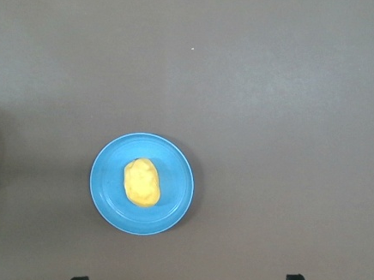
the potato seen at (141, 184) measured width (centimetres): 6.1
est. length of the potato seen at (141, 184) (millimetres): 88
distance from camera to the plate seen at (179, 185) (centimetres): 63.4
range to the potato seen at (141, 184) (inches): 23.3
